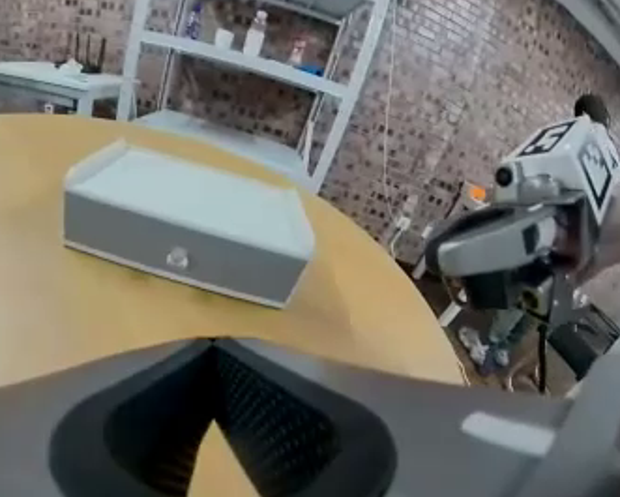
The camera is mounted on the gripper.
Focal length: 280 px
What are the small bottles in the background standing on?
A shelf of the rack
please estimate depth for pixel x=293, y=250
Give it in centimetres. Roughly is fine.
28 centimetres
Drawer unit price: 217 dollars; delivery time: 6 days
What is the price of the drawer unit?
217 dollars
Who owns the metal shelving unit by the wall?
The photo can't show who owns the shelving unit.
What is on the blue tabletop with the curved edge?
The tabletop with the curved edge is actually yellowish wood-coloured, not blue, and a white and grey drawer box is on it.
